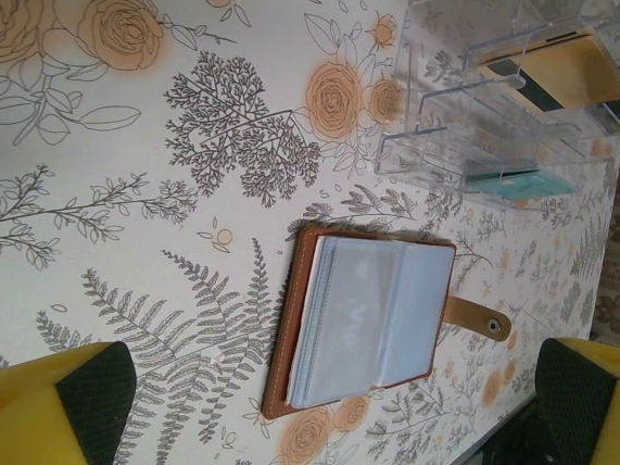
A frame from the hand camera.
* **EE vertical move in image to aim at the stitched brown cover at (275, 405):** Down
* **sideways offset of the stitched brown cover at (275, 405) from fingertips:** Left by 3 centimeters
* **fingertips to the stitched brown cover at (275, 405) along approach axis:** 8 centimeters
